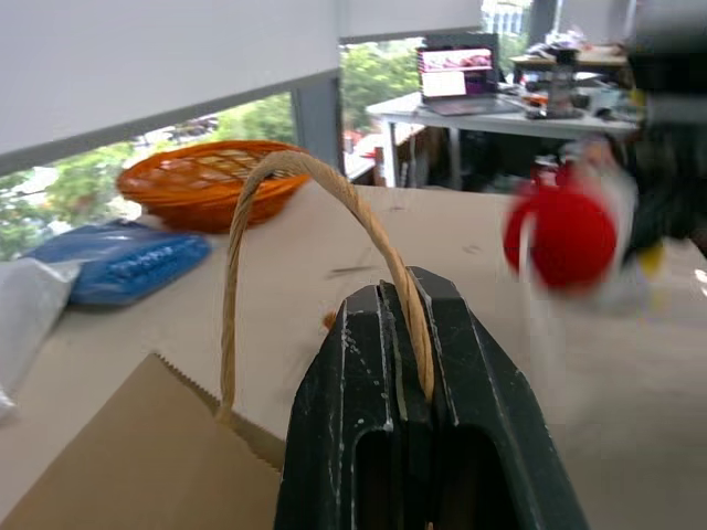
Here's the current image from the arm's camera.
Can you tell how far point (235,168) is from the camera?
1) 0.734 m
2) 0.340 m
1
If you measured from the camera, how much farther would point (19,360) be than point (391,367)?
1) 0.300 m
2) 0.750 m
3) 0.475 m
1
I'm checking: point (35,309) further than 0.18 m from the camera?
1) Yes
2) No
1
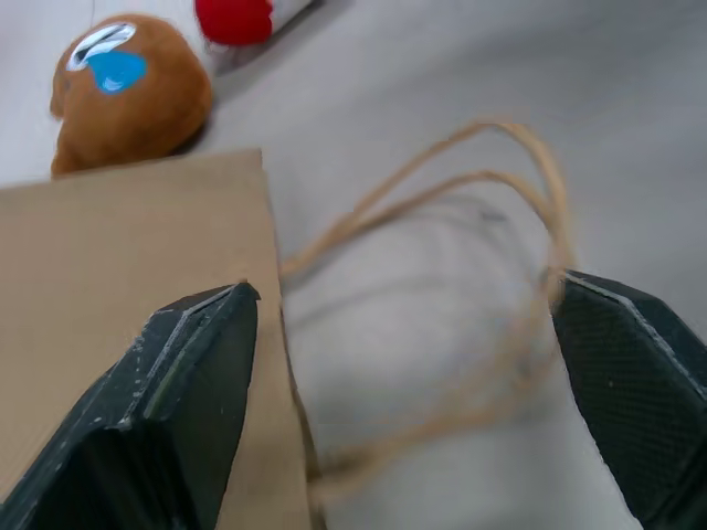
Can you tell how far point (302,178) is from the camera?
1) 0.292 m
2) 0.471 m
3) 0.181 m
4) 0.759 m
3
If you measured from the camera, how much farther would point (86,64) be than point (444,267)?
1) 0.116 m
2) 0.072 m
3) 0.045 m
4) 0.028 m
2
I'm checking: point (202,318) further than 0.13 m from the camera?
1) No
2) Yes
1
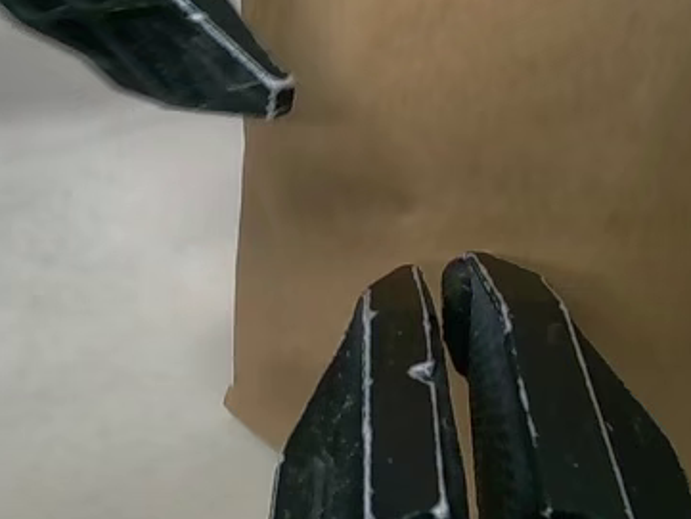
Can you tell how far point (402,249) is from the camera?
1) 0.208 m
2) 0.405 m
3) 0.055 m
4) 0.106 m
4
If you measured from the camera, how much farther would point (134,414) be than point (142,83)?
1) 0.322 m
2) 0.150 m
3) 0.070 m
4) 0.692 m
3
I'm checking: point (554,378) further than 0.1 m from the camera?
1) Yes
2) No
2
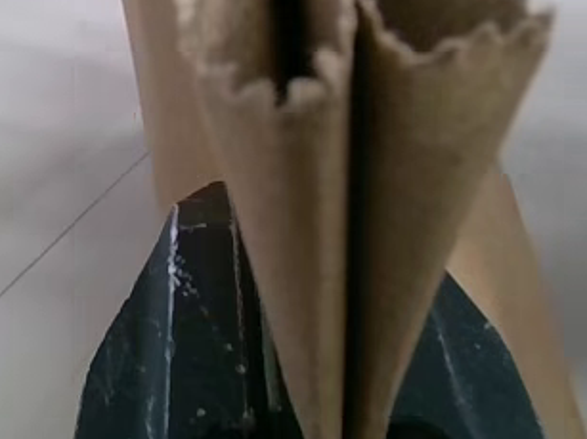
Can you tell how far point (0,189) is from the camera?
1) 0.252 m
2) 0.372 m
1
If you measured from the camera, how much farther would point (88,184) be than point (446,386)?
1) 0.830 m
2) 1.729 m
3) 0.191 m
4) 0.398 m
3
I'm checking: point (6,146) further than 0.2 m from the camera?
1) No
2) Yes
2
